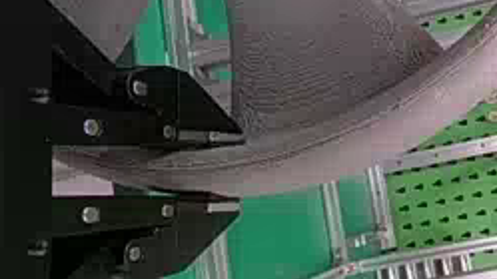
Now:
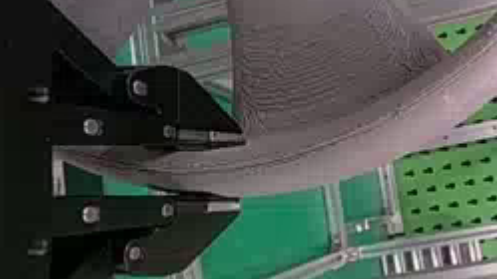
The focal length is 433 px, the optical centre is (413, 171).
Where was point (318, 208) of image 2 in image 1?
[320, 224]
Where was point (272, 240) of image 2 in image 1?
[284, 254]
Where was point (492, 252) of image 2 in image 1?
[482, 263]
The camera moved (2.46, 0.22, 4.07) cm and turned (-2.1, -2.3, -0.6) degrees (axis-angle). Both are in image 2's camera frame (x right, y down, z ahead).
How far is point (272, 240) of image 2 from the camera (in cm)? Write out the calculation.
In image 1: (284, 254)
Lens distortion: small
Corrected for the turn = (284, 254) rotated by (2.1, 2.3, 0.6) degrees = (303, 236)
Parallax in x = 303 − 272 = 31 px
Pixels from centre = 303 − 413 = -110 px
Depth = (focal length × move right − pixels from centre × move ahead) ÷ parallax = (433 × 2.46 − (-110) × 4.07) ÷ 31 = (1065.18 − (-447.7)) ÷ 31 = 1512.88 ÷ 31 = 48.8 cm
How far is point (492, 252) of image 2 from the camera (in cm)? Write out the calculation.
In image 1: (482, 263)
Lens distortion: small
Corrected for the turn = (482, 263) rotated by (2.1, 2.3, 0.6) degrees = (499, 248)
Parallax in x = 499 − 492 = 7 px, too small to triangulate
Estimated depth ≈ 109.1 cm
